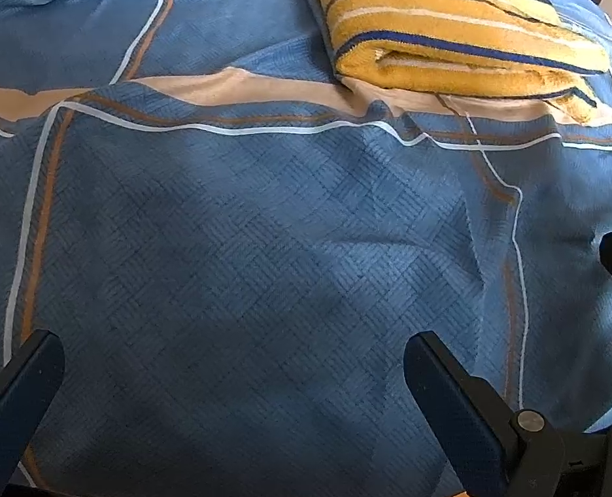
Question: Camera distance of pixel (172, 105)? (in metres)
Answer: approx. 0.16 metres

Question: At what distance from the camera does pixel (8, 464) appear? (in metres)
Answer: approx. 0.06 metres

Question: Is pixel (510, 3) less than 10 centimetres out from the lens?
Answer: no

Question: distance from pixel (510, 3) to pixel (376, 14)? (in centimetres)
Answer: approx. 13 centimetres

